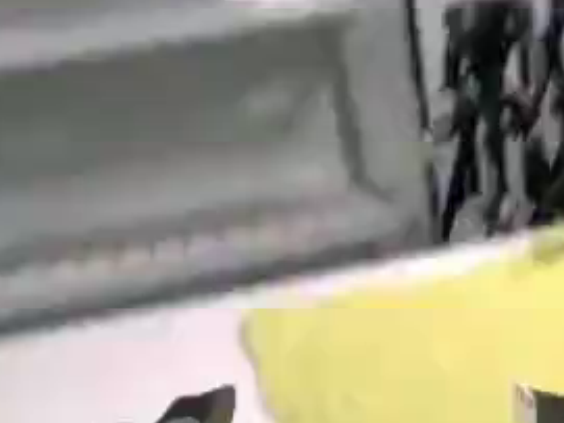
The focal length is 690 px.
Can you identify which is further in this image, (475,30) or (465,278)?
(475,30)

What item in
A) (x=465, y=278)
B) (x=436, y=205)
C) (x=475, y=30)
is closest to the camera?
(x=465, y=278)

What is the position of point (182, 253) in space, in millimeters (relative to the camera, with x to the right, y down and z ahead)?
(-173, 75, 1233)

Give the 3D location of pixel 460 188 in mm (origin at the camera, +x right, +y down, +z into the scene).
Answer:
(370, -47, 1392)

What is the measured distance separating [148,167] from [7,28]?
377 millimetres

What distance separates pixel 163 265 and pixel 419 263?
60.1cm

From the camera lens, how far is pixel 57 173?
1.425m

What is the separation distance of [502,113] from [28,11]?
0.935 m

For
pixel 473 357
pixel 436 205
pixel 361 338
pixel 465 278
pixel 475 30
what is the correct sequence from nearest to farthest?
1. pixel 473 357
2. pixel 361 338
3. pixel 465 278
4. pixel 436 205
5. pixel 475 30

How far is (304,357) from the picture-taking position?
19.72 inches

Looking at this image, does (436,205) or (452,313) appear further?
(436,205)

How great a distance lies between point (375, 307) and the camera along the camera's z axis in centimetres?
57.9

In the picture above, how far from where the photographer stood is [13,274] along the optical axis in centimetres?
131.2

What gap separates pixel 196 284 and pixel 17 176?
0.531m

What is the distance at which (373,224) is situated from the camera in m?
1.185

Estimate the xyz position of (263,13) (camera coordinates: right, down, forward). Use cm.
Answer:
(-2.6, -30.4, 107.5)

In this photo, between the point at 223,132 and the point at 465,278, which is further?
the point at 223,132

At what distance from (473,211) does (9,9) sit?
989mm

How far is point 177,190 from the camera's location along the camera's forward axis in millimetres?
1465

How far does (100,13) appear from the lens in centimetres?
141.3

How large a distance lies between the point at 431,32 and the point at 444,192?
1.498 ft

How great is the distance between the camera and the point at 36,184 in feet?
4.661

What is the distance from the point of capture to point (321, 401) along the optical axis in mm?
429
